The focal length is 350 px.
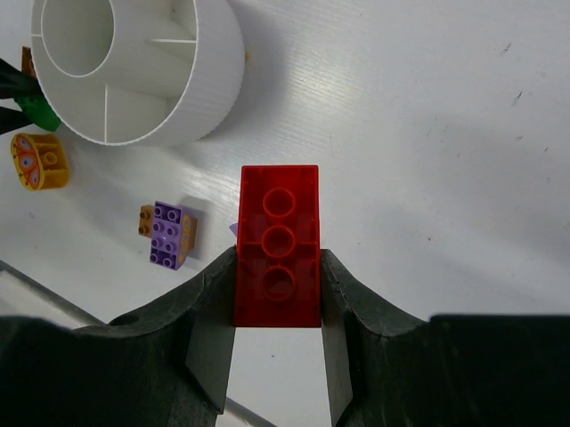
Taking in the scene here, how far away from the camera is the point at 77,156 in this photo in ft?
1.278

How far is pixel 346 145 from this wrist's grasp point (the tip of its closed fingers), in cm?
17.3

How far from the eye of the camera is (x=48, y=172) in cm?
37.1

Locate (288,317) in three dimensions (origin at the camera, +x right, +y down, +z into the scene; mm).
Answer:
(-1, 38, 125)

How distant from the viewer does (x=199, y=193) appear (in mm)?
348

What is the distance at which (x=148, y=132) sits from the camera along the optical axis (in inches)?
11.58

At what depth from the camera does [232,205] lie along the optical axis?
0.339 meters

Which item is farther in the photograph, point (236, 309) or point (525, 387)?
point (236, 309)

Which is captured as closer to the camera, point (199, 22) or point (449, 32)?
point (199, 22)

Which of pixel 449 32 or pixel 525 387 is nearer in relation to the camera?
pixel 525 387

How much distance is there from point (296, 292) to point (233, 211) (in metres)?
0.222

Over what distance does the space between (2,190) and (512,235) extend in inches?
22.17

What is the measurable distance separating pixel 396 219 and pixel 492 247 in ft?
0.252

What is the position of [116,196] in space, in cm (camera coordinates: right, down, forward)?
(-19.3, -1.7, 38.1)

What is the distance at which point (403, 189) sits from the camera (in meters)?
0.289

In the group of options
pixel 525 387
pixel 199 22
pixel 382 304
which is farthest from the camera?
pixel 199 22

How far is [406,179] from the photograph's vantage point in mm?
287

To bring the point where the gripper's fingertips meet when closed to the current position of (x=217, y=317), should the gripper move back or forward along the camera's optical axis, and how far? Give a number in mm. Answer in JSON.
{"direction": "back", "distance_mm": 48}

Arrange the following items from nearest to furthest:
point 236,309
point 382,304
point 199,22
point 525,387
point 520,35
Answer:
point 525,387, point 382,304, point 236,309, point 199,22, point 520,35

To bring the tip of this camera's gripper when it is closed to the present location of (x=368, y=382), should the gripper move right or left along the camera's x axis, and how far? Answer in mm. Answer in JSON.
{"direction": "right", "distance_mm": 18}

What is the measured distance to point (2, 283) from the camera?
0.456 meters

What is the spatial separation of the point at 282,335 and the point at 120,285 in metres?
0.199

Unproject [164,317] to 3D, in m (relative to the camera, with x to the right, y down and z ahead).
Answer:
(-0.028, 0.023, 0.077)

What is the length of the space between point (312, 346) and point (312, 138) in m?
0.197

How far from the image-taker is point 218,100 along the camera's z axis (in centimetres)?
27.1

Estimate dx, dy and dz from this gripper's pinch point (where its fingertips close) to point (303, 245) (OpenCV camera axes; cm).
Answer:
(0.9, -0.6, -1.8)

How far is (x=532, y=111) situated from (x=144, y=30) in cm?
27.9
